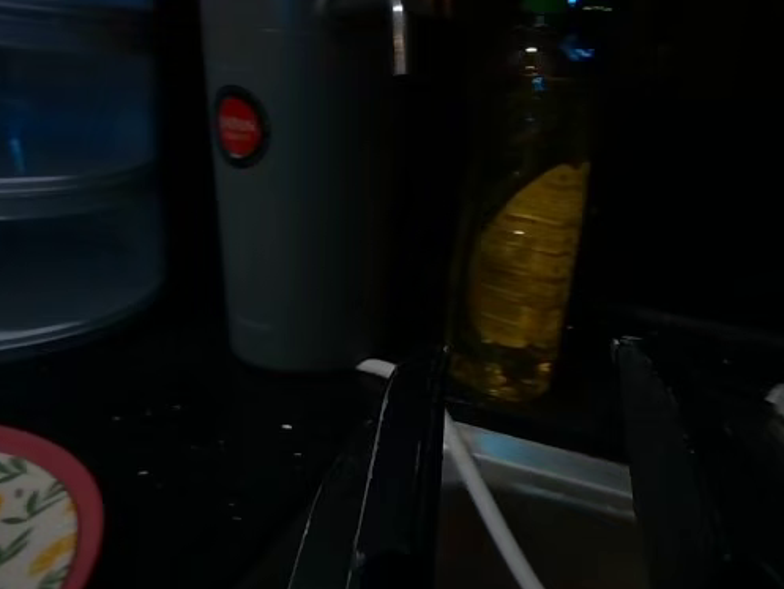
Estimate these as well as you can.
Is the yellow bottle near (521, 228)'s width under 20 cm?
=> yes
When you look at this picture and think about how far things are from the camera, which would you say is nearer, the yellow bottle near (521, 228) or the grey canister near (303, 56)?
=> Looks like the grey canister.
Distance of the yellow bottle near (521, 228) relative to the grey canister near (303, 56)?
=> Roughly 16.7 cm.
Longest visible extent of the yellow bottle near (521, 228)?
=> That's around 23.5 cm.
